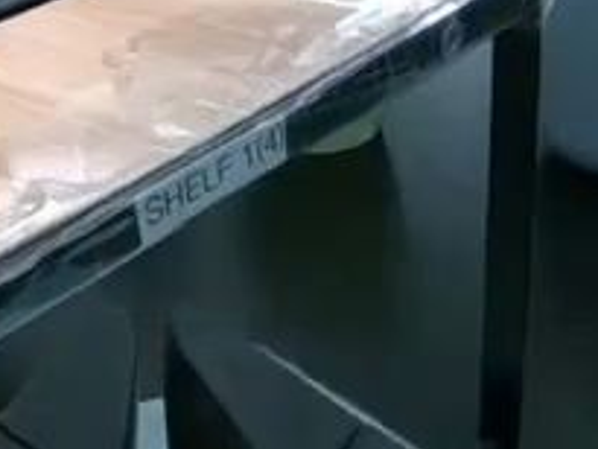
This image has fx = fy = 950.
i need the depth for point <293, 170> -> 433 mm
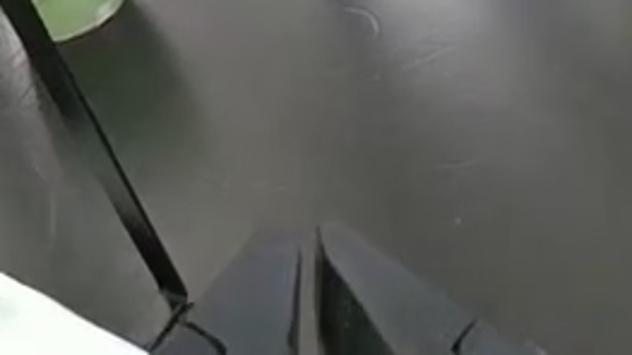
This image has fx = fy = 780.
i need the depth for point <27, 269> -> 257 mm
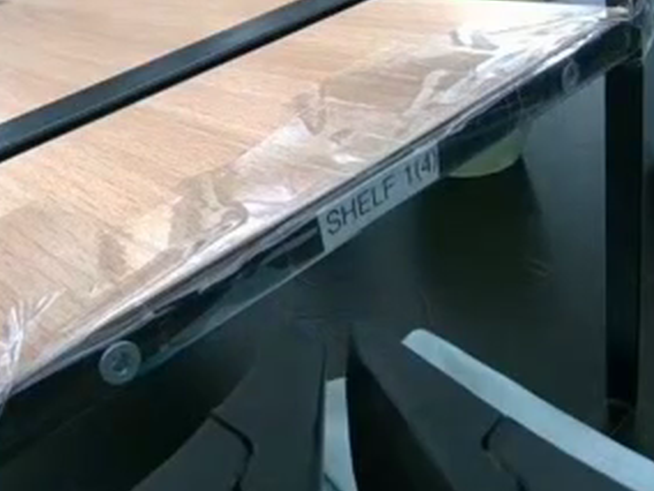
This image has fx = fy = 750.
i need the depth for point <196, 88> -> 203 mm
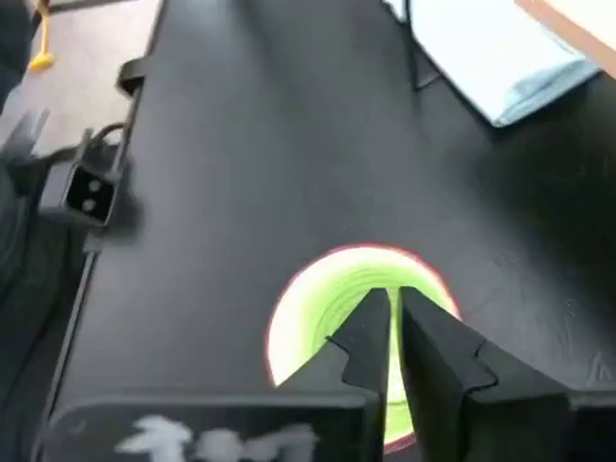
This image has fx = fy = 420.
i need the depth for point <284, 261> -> 326 mm
